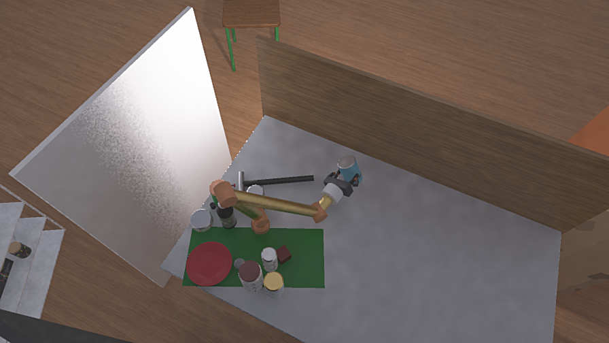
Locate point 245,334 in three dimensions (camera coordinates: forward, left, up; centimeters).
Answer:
(195.9, 32.9, -91.2)

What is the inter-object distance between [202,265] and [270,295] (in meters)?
0.282

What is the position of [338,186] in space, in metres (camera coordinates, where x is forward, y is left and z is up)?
(1.315, -0.129, -0.055)

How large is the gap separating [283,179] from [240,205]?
1.243 ft

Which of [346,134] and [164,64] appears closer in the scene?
[164,64]

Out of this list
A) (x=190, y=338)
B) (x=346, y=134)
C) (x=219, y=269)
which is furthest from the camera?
(x=190, y=338)

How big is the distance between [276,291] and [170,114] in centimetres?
86.2

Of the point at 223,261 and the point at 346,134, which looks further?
the point at 346,134

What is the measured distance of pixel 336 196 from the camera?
130.0 centimetres

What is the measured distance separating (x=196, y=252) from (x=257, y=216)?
11.07 inches

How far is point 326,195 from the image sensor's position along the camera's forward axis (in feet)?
4.302

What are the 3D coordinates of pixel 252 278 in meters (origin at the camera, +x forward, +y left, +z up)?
(1.130, 0.168, -0.344)

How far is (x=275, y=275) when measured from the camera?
1.163 metres

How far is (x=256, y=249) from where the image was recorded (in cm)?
133.0

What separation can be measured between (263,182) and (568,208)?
116.6 centimetres

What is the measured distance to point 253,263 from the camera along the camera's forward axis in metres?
1.154

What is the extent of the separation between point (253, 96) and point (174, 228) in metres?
1.371

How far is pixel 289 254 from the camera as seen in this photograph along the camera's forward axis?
1279 millimetres

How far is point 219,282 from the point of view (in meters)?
1.249

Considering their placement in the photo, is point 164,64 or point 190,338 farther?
point 190,338

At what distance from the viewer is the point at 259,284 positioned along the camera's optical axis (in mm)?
1207

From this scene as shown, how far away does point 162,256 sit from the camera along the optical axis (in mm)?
1911

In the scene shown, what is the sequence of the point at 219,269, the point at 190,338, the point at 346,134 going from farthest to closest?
the point at 190,338 → the point at 346,134 → the point at 219,269
